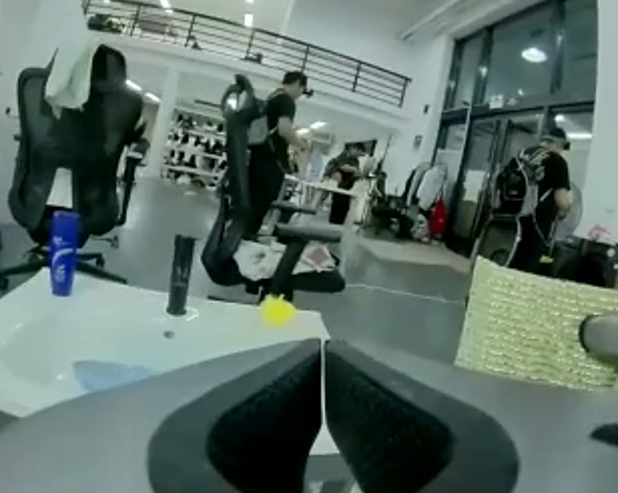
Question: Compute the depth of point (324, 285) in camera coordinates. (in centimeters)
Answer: 118.1 cm

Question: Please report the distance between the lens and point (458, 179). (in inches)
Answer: 192.2 in

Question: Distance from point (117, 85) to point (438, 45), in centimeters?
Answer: 643.8 cm

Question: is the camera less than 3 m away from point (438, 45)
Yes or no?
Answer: no

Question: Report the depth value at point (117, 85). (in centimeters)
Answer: 98.5 cm

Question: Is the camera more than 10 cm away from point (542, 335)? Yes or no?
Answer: yes

